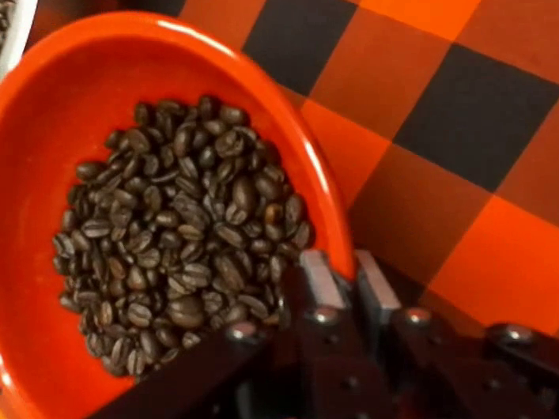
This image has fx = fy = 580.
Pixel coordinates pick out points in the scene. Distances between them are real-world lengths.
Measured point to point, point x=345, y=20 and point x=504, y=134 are 7.8 cm apart.
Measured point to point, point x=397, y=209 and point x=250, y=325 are 12.3 cm apart.
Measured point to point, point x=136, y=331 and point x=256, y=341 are 12.1 cm apart.
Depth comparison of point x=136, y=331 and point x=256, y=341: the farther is point x=136, y=331.
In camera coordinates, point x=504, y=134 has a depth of 21.2 cm.
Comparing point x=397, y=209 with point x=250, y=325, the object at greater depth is point x=397, y=209.
